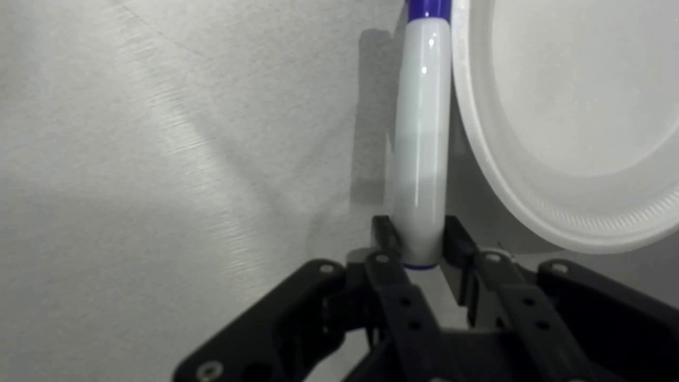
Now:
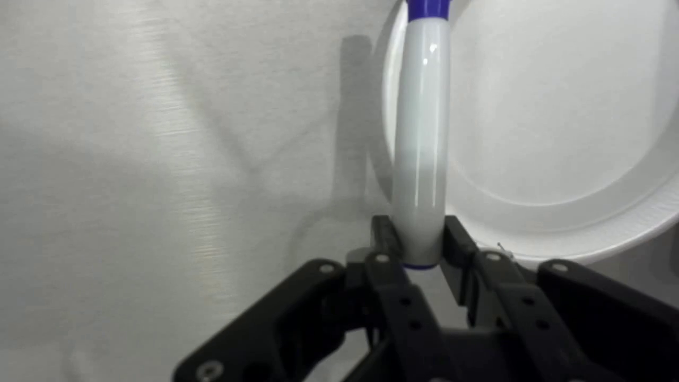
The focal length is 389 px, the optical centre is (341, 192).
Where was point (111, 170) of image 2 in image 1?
[124, 199]
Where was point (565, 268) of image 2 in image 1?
on the gripper
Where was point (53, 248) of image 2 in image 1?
[83, 287]
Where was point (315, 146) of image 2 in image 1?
[326, 138]
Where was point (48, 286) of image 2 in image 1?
[85, 325]
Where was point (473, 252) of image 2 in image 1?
on the gripper
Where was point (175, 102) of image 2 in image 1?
[174, 118]
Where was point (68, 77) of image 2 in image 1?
[64, 112]
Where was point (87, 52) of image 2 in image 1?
[78, 82]
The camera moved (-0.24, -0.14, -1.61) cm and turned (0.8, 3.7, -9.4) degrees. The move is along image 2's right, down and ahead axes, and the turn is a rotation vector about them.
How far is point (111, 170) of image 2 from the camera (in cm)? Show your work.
In image 1: (124, 199)
Lens distortion: small
With the camera's turn undone = (124, 199) rotated by (-0.8, -3.7, 9.4) degrees = (91, 166)
Parallax in x = 91 − 111 = -20 px
Pixels from centre = 91 − 341 = -250 px
Depth = (focal length × move right − pixels from centre × move ahead) / parallax = (389 × (-0.24) − (-250) × (-1.61)) / (-20) = (-93.36 − 402.5) / (-20) = -495.86 / (-20) = 24.8 cm
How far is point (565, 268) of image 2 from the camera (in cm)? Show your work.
In image 1: it moves with the camera, so can't triangulate
Estimated depth ≈ 11.8 cm
